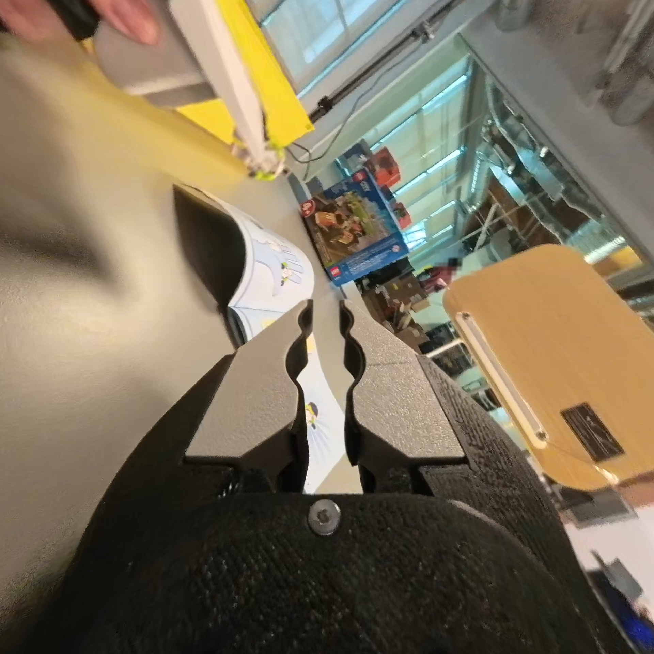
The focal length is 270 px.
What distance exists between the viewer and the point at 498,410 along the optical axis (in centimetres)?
418.5

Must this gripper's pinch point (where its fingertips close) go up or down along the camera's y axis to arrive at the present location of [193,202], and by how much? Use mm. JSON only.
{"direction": "up", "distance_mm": 87}

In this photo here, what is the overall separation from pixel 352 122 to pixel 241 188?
358.9 centimetres

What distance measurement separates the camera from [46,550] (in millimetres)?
74

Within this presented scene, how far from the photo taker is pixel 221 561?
0.045 meters

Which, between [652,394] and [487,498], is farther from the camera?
[652,394]

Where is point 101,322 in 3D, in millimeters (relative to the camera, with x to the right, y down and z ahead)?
(-95, -2, 115)

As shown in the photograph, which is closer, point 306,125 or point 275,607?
point 275,607

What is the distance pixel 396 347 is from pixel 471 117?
577.7cm

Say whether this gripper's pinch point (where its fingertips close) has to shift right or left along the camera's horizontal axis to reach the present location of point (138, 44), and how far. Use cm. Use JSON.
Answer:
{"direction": "left", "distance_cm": 8.1}

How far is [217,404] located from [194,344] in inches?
3.42

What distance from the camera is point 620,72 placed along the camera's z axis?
2.054 m

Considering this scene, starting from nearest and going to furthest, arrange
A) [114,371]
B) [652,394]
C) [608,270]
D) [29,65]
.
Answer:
[114,371] < [29,65] < [652,394] < [608,270]

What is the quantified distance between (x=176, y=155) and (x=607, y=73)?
333.5 cm

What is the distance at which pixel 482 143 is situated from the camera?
4108mm

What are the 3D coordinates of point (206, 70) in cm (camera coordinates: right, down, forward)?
(-5.3, -11.3, 12.1)

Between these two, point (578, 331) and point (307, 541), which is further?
point (578, 331)

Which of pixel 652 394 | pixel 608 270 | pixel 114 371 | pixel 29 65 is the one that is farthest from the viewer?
pixel 608 270

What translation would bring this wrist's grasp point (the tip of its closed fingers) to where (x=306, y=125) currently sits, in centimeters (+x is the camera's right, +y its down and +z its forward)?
(-3.1, -28.3, 25.2)

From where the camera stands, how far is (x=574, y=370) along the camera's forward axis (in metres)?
0.399

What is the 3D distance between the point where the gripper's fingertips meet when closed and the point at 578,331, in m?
0.464

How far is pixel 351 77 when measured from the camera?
3.027m

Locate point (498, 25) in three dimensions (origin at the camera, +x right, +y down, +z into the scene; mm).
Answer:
(1612, -2841, 2585)

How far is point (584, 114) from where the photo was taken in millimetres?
2309

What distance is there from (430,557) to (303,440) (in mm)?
154

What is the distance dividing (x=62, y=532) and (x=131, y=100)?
0.939 feet

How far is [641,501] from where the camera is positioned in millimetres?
1999
